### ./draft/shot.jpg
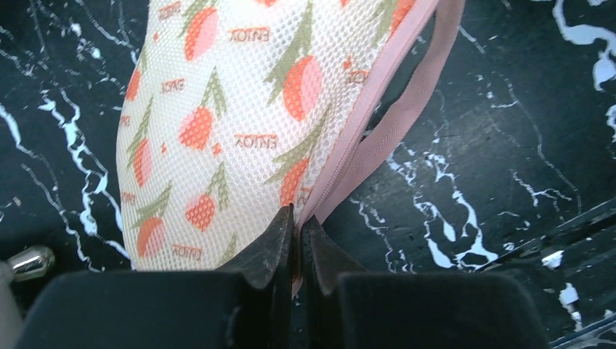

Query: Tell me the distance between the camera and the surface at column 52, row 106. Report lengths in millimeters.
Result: Somewhere near 237 millimetres.
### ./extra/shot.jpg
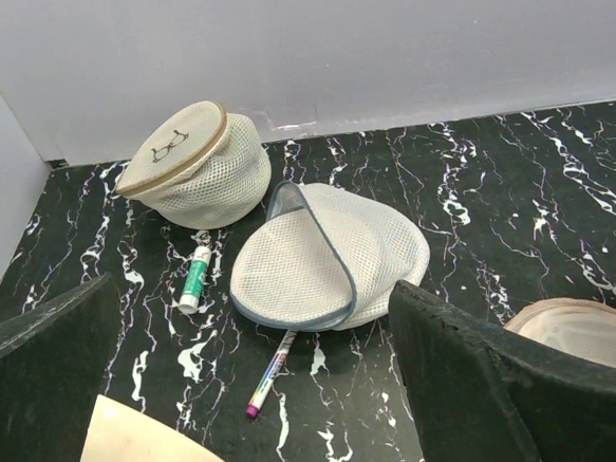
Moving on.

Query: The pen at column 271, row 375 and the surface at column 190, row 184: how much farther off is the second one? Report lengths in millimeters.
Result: I'd say 80 millimetres.
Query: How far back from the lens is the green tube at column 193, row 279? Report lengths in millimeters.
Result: Its depth is about 488 millimetres.
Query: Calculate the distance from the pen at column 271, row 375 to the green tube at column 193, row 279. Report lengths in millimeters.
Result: approx 139 millimetres
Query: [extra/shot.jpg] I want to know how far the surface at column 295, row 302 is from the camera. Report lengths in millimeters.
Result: 435 millimetres from the camera.
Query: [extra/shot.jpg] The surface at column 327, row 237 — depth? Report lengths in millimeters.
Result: I'd estimate 429 millimetres.
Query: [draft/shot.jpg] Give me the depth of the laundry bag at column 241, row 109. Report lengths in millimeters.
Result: I'd estimate 160 millimetres.
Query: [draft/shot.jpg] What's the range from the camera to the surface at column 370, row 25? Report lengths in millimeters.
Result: Looks like 139 millimetres.
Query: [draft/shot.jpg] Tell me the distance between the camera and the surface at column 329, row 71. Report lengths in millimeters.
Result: I'd estimate 146 millimetres.
